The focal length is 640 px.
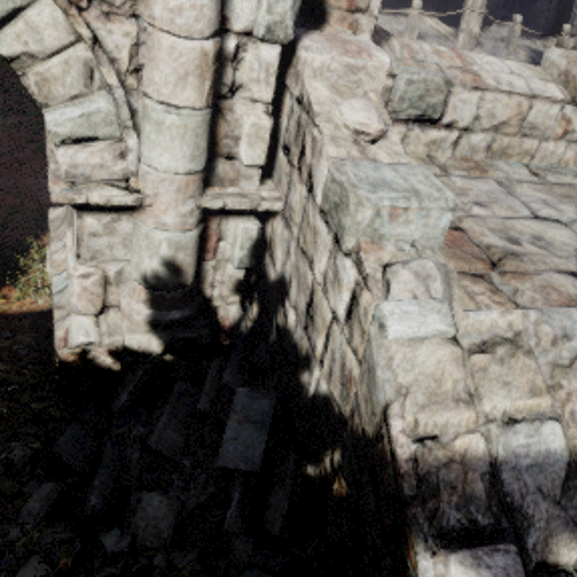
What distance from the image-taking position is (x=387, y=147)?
5006mm

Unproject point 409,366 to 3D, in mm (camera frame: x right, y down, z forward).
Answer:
(510, 330, 2626)

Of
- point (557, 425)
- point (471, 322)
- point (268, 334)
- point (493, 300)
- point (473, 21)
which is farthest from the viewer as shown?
point (473, 21)

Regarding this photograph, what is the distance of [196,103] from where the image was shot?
4919 millimetres

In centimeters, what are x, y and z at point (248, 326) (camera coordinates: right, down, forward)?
(-37, 39, 641)

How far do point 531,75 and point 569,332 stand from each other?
5781mm

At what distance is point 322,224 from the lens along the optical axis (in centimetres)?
481

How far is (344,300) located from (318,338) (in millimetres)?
561

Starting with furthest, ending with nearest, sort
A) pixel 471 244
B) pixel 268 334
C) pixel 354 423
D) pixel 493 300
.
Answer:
pixel 268 334 > pixel 471 244 > pixel 493 300 > pixel 354 423

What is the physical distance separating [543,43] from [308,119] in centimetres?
1356

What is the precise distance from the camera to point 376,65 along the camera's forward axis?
5.34 metres

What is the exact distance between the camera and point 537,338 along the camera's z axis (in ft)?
9.01

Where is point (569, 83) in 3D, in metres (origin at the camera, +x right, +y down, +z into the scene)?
(3.37, -2.43, 7.50)

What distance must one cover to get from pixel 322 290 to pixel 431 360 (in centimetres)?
219

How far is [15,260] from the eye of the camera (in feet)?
26.0

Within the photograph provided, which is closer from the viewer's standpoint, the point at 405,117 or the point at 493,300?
the point at 493,300

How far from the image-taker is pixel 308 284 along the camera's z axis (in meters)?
5.08

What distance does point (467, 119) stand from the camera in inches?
285

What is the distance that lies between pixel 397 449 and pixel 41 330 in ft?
17.5

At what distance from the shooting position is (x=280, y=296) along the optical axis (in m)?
5.73

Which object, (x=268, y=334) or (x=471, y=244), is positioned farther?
(x=268, y=334)

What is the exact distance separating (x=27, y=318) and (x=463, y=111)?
522cm

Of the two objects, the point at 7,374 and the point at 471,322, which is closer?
the point at 471,322
